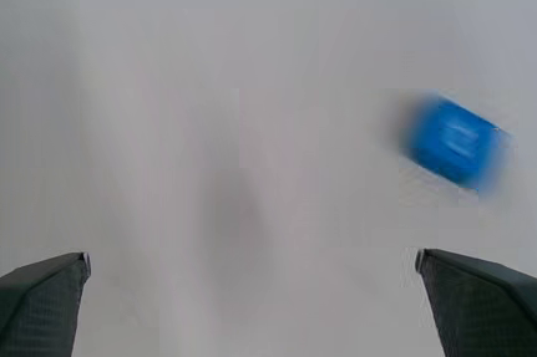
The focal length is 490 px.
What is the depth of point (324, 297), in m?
0.174
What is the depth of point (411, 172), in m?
0.192
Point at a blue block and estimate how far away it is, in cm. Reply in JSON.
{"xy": [454, 142], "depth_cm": 18.8}
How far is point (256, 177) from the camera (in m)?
0.191
